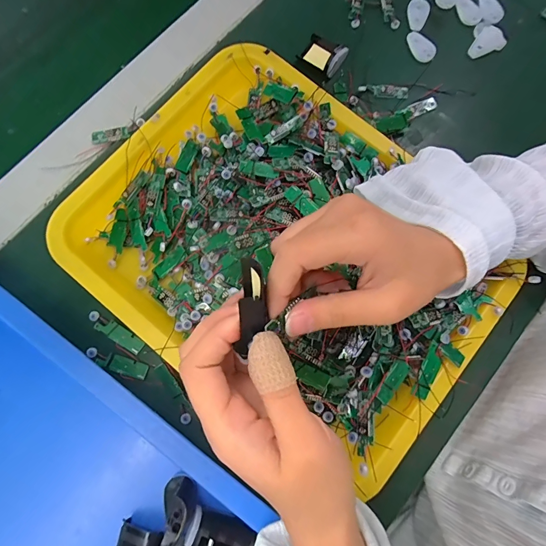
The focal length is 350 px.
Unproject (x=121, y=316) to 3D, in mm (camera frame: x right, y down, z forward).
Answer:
(-118, 34, 271)

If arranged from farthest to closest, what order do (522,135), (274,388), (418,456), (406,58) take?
(522,135) → (406,58) → (418,456) → (274,388)

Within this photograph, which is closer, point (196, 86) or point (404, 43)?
point (196, 86)

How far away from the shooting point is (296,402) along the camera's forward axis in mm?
156

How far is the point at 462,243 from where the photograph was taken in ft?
0.65

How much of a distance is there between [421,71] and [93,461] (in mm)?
578

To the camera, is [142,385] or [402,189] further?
[142,385]

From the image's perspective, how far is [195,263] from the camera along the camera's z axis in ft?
0.99

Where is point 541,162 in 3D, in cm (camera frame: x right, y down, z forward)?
(19.6, -8.1, 25.5)

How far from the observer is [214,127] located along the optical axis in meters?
0.33

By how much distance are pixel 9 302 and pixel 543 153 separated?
413mm

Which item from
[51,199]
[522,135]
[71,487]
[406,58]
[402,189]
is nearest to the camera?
[402,189]

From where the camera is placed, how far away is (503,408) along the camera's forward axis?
262 millimetres

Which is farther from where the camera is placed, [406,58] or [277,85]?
[406,58]

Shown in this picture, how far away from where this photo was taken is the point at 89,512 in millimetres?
404

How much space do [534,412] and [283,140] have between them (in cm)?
28.2

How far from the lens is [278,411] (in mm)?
153

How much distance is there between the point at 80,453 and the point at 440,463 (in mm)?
402

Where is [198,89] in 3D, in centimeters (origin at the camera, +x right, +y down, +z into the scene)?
(-6.7, -16.6, 31.6)

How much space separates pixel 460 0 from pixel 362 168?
9.71 inches

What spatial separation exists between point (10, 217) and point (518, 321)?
0.45m

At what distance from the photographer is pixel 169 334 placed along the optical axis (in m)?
0.27

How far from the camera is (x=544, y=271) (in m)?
0.30
